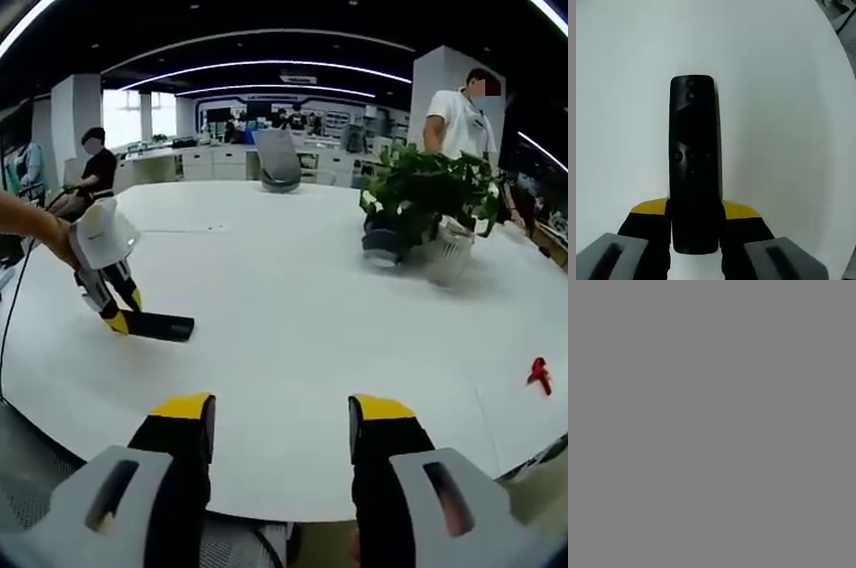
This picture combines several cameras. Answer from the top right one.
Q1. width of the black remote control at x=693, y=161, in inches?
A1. 1.5 in

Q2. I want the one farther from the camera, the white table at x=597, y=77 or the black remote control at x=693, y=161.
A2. The white table

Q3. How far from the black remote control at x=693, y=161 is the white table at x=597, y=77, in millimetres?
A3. 145 mm

